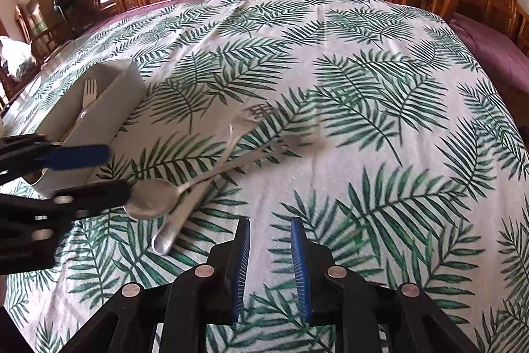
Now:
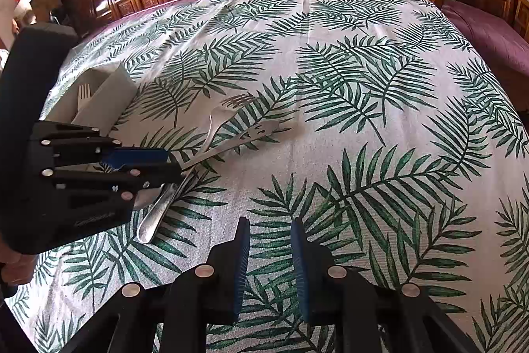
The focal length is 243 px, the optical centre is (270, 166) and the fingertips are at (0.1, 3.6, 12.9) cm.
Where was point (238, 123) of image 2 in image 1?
[258, 135]
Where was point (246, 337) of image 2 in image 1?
[269, 350]
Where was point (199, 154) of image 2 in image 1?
[219, 164]
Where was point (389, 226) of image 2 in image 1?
[405, 243]
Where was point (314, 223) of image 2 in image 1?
[336, 239]
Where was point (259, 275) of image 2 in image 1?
[282, 290]
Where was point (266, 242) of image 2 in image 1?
[289, 258]
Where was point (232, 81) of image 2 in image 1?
[250, 89]
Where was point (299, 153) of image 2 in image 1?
[320, 169]
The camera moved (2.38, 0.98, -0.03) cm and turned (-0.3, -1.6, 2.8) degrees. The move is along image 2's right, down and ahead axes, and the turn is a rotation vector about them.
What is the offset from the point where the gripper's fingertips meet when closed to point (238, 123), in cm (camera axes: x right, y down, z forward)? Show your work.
In image 1: (258, 135)
Lens distortion: small
Without the rotation = (258, 135) rotated by (0.3, 1.6, -2.8) degrees = (263, 134)
Shift in x = 263 − 238 = 25 px
Pixels from centre = 263 − 270 = -7 px
Depth = (focal length × move right − pixels from centre × move ahead) ÷ shift = (243 × 2.38 − (-7) × (-0.03)) ÷ 25 = (578.34 − 0.21) ÷ 25 = 578.13 ÷ 25 = 23.1 cm
Right of the camera = (x − centre x) × depth ÷ focal length = (238 − 270) × 23.1 ÷ 243 = -3.0 cm
Down from the camera = (y − centre y) × depth ÷ focal length = (123 − 166) × 23.1 ÷ 243 = -4.1 cm
Offset = (right, down, depth) − fingertips = (-3.0, -4.1, 23.1) − (0.1, 3.6, 12.9) = (-3.1, -7.7, 10.2) cm
Is that point where the fingertips would close? no
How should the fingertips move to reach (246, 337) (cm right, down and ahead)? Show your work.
In image 1: (269, 350)
Lens distortion: too large to triangulate
Estimated depth ≈ 12.4 cm
Right of the camera ≈ -1.5 cm
Down from the camera ≈ 10.8 cm
Offset = (right, down, depth) − fingertips = (-1.5, 10.8, 12.4) − (0.1, 3.6, 12.9) = (-1.6, 7.2, -0.5) cm
Is that point where the fingertips would close? no
